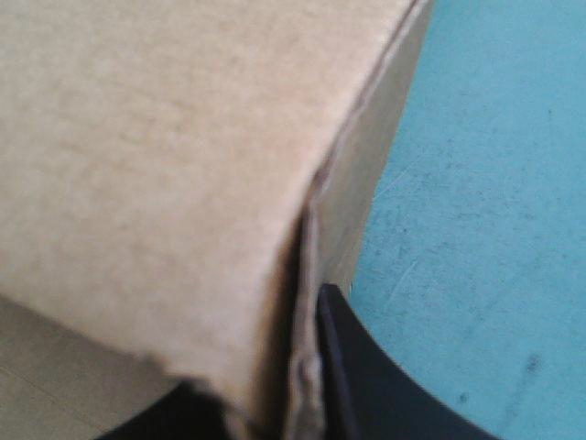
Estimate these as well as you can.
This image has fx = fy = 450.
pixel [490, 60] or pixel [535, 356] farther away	Pixel [490, 60].
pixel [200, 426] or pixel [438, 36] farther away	Pixel [438, 36].
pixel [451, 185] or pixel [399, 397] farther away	Pixel [451, 185].
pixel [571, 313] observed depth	23.0 centimetres.
